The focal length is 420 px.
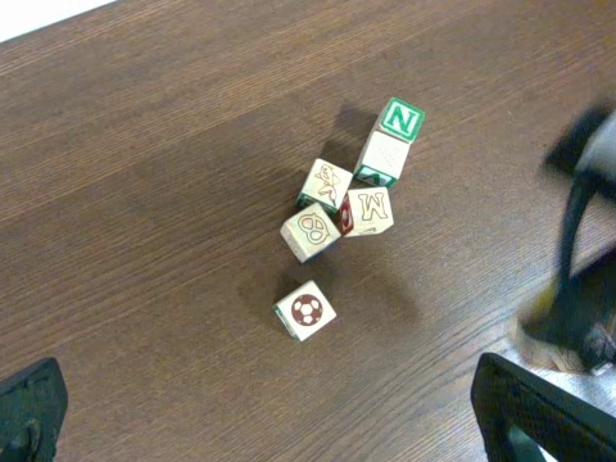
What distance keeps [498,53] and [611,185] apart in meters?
0.28

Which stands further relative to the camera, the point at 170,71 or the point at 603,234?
the point at 603,234

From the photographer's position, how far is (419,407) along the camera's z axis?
1.028 ft

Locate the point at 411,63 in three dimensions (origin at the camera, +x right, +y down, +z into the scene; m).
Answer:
(0.094, -0.154, 0.390)

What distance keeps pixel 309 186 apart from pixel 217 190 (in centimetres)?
7.6

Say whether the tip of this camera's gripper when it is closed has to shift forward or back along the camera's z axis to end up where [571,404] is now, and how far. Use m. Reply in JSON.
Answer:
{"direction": "back", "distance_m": 0.019}

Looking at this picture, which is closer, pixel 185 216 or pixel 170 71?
pixel 185 216

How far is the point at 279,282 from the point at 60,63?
25.9cm

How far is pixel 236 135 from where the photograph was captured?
1.125ft

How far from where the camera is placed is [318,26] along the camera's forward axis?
384mm

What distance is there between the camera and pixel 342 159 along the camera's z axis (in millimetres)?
353

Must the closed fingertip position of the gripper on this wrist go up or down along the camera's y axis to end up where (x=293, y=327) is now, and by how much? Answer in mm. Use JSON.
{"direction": "down", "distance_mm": 31}

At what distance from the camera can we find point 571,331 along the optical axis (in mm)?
226

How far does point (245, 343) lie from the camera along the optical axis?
303 mm

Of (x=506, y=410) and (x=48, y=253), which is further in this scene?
(x=48, y=253)

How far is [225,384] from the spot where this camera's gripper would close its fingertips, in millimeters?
218

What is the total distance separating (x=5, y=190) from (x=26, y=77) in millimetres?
99

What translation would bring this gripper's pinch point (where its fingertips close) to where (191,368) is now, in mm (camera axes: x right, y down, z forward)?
(-74, 65, 197)

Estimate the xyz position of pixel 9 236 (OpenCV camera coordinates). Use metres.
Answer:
(-0.223, 0.004, 0.291)

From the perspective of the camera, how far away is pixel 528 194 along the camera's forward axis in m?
0.38

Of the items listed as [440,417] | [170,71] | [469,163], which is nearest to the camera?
[440,417]

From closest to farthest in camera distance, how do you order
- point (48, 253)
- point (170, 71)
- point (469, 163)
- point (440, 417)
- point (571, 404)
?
point (571, 404)
point (48, 253)
point (440, 417)
point (170, 71)
point (469, 163)

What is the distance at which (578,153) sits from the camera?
7.35 inches

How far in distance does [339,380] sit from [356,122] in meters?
0.21

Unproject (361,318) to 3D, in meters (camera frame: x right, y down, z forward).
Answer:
(0.040, 0.067, 0.322)

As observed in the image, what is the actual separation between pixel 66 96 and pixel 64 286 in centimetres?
15.7

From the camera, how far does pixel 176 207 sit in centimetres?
31.9
